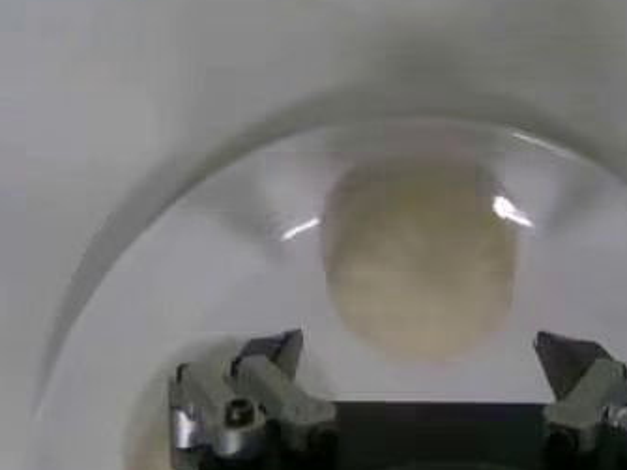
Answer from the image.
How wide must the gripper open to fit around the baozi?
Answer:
3.4 inches
